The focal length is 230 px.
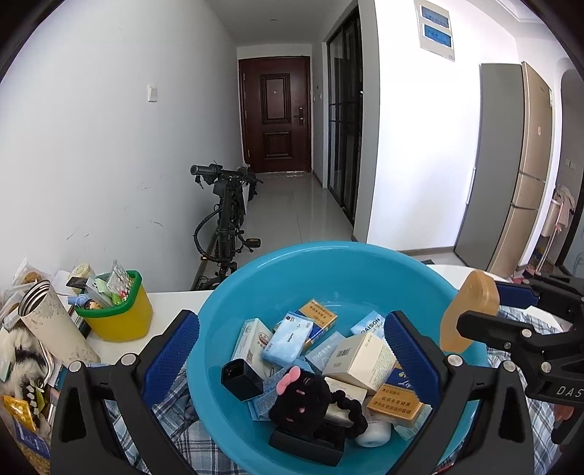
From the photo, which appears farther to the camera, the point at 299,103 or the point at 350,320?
the point at 299,103

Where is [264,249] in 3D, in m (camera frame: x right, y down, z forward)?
(-0.243, 0.021, 1.957)

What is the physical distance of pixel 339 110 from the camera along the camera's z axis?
2.268 meters

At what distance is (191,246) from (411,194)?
1.632m

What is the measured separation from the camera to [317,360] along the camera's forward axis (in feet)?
0.876

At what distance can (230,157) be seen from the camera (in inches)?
110.11

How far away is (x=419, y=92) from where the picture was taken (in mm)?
1037

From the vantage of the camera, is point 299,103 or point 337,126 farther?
point 299,103

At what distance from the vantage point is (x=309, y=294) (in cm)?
36.6

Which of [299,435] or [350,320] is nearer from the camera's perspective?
[299,435]

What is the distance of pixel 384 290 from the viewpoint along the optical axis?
13.27 inches

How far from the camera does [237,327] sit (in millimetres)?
280

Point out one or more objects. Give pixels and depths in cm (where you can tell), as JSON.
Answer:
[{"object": "bicycle", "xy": [226, 212], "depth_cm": 97.5}, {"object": "blue basin", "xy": [328, 251], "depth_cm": 35.7}, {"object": "yellow tub", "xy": [116, 318], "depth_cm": 26.0}, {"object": "amber case", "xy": [469, 296], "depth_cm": 11.3}, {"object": "black plush toy", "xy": [302, 402], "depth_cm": 16.5}, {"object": "patterned steel cup", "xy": [50, 322]}]

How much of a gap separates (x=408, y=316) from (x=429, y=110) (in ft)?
4.929

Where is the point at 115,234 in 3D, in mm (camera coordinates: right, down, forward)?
(-672, -47, 661)

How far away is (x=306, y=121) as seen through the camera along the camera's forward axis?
3.510 m

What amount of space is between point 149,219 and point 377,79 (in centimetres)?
154.2

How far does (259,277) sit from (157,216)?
3.197 ft
